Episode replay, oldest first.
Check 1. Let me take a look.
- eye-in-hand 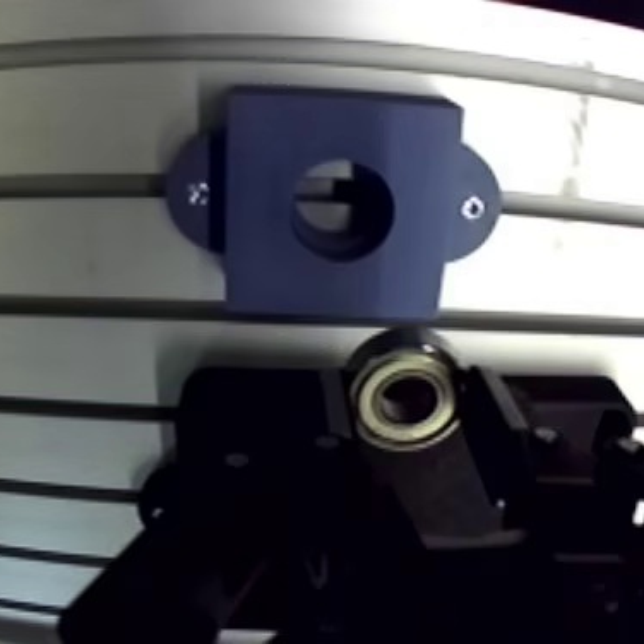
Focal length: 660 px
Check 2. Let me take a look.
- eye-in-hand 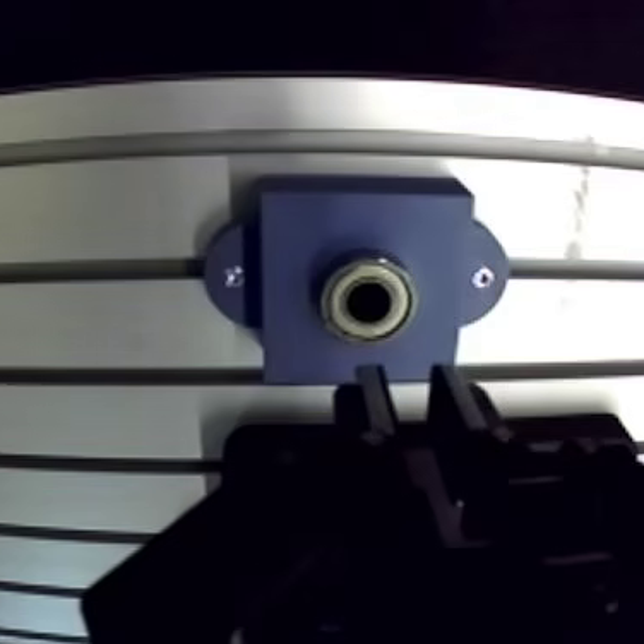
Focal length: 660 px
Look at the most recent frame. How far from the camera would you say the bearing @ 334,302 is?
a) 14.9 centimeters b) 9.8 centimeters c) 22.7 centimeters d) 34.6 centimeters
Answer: c) 22.7 centimeters
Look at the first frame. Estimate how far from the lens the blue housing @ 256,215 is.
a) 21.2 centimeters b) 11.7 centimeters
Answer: a) 21.2 centimeters
